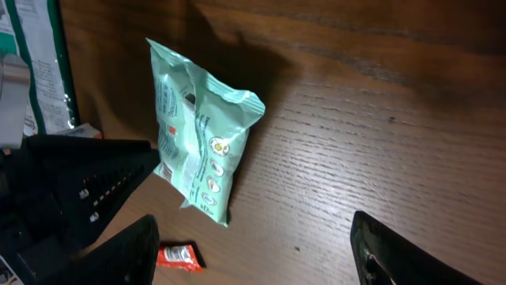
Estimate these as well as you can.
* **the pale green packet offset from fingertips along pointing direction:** 6.7 centimetres
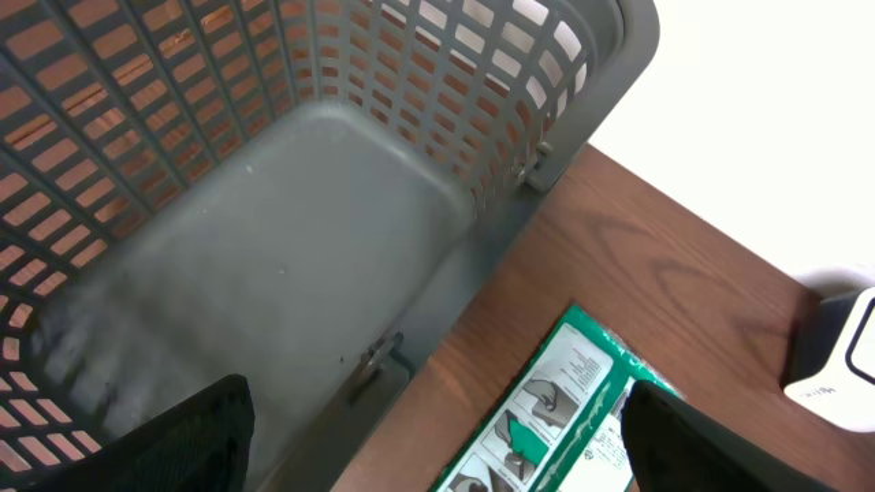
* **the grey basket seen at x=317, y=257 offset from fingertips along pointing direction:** 31.2 centimetres
